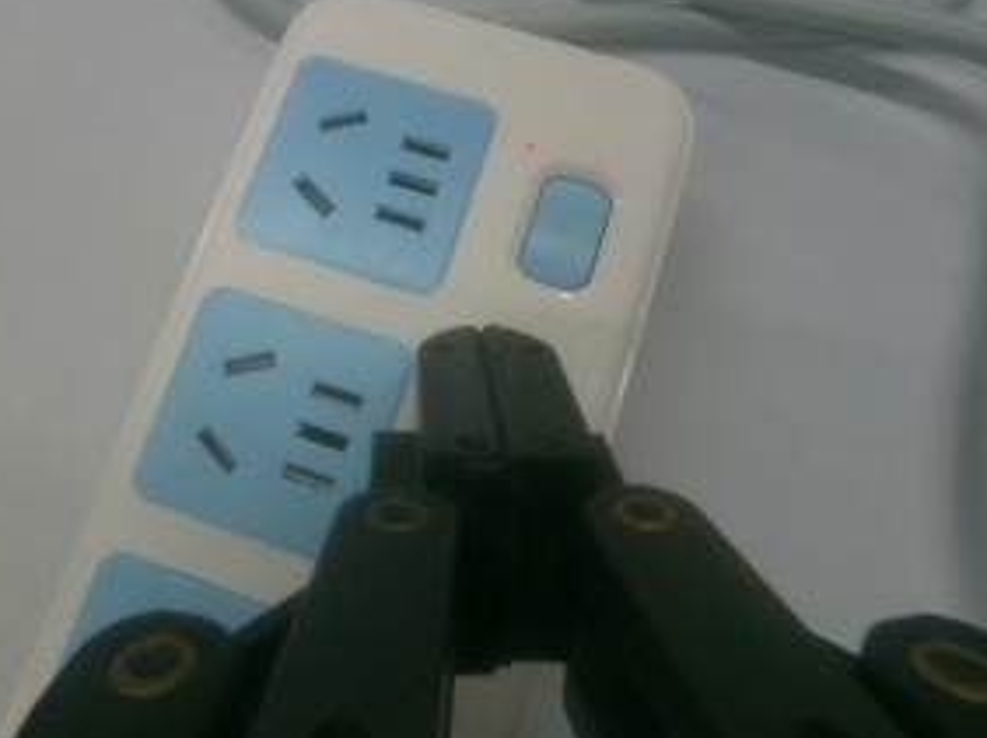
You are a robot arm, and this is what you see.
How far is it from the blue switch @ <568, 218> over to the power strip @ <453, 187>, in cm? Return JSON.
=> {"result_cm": 1.9}
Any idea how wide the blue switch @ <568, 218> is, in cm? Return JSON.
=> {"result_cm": 1.1}
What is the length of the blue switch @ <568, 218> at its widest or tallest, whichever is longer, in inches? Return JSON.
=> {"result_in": 0.7}
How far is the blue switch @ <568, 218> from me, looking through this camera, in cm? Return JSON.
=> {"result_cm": 11.8}
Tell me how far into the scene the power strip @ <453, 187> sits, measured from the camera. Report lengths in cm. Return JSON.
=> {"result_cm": 11.9}
